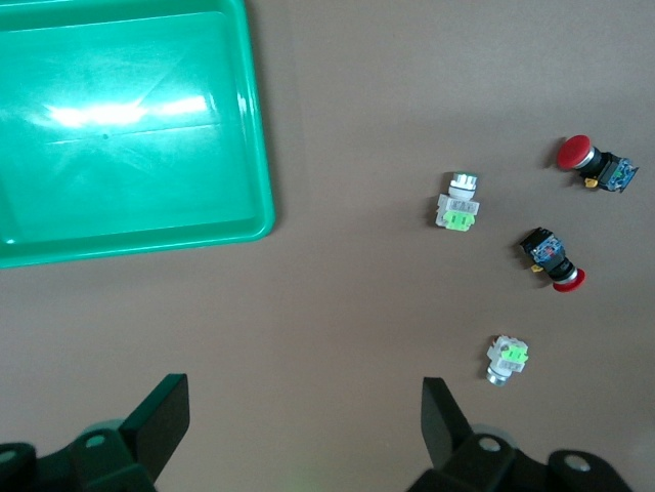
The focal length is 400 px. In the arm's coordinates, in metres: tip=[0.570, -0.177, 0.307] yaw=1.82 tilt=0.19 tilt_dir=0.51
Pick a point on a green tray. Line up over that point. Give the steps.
Green tray: pixel (124, 224)
Where the gripper would land: (307, 231)
Offset right in the picture ≈ -0.209 m
Offset up in the picture ≈ 0.015 m
Picture right, in the arm's axes = (cos(yaw), sin(yaw)) = (cos(1.82), sin(1.82)) = (-0.247, 0.969)
Picture up, in the arm's axes = (-sin(yaw), cos(yaw)) = (-0.969, -0.247)
Move = offset right × picture right + offset up × picture up = -0.209 × (-0.247, 0.969) + 0.015 × (-0.969, -0.247) = (0.037, -0.206) m
Goal = tip + move = (0.570, -0.177) + (0.037, -0.206) = (0.607, -0.383) m
Distance to move = √(0.037² + (-0.206)²) = 0.209 m
Lined up to begin with (within 0.02 m)? 0.209 ≥ 0.02, so no
